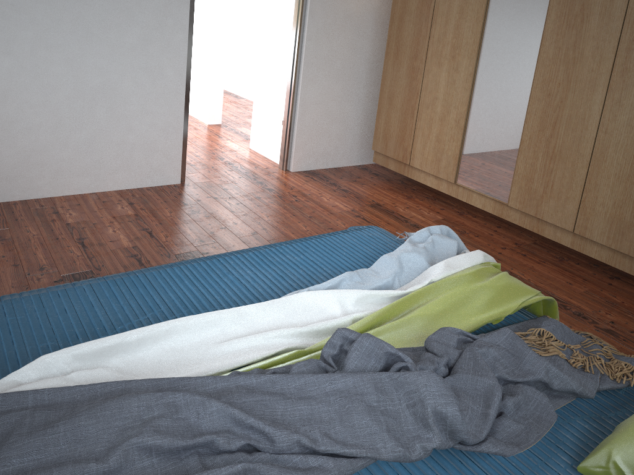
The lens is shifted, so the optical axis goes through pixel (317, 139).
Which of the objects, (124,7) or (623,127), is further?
(124,7)

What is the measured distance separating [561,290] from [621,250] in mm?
386

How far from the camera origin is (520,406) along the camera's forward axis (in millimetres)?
1366

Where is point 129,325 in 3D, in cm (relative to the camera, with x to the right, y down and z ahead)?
(-58, 57, 166)

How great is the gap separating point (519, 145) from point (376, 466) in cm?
249

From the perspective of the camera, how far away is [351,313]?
1798 millimetres

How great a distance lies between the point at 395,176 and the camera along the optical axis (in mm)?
4570

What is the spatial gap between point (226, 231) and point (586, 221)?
2.04 metres

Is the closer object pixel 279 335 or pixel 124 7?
pixel 279 335

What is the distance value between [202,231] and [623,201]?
230 cm

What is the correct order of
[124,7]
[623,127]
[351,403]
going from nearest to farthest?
[351,403] → [623,127] → [124,7]

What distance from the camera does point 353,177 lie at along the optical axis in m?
4.41

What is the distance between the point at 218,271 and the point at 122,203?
155 cm

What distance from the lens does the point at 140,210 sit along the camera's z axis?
10.8ft

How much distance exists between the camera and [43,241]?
2764 mm

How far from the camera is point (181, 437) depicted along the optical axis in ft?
3.55

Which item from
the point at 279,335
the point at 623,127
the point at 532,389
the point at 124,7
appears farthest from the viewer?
the point at 124,7

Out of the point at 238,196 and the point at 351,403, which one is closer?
the point at 351,403

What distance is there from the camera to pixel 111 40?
10.8ft

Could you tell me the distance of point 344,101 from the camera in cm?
450

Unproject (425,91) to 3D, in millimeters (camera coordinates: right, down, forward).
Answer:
(789, -353, 3945)

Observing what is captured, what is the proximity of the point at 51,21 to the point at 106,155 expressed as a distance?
2.89ft

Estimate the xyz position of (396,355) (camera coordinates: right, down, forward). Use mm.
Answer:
(196, 534, 1333)
